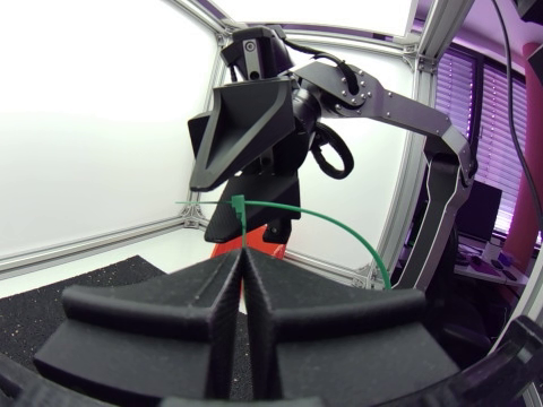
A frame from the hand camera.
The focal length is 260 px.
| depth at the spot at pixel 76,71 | 39.4 cm |
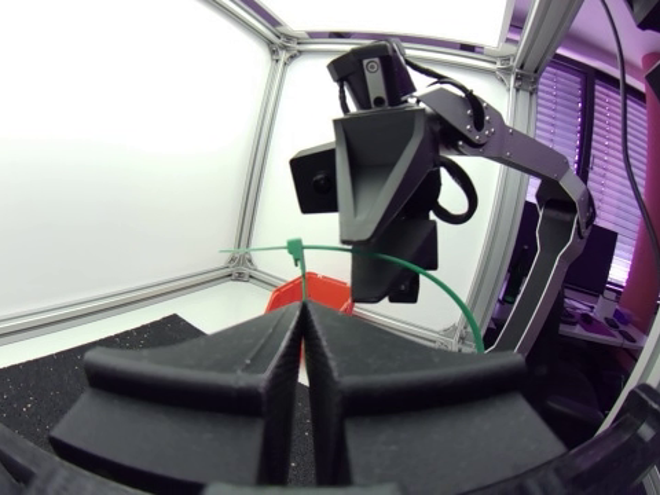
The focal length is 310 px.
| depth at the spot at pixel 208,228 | 84.2 cm |
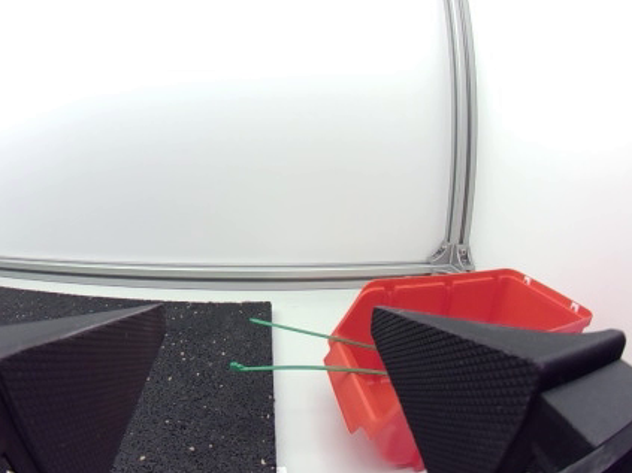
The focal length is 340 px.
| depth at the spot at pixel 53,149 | 51.9 cm |
